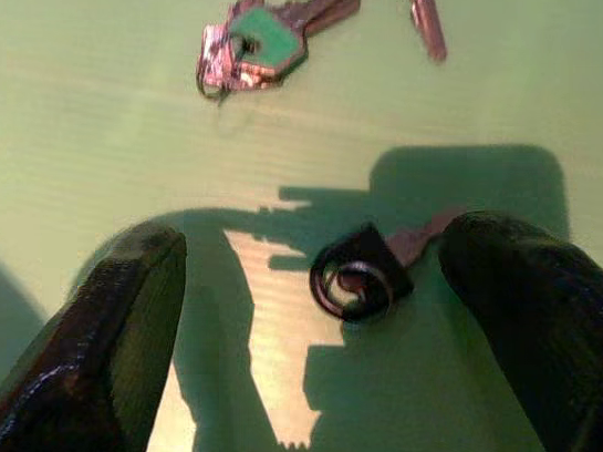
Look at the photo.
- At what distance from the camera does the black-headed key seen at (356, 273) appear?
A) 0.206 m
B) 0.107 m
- B
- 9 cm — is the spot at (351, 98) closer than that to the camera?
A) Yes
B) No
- B
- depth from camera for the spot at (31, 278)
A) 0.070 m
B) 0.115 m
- B
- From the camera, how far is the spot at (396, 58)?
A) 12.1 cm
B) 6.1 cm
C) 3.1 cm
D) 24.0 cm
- A
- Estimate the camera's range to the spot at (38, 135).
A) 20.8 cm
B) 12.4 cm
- B
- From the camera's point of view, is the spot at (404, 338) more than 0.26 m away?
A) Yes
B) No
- B
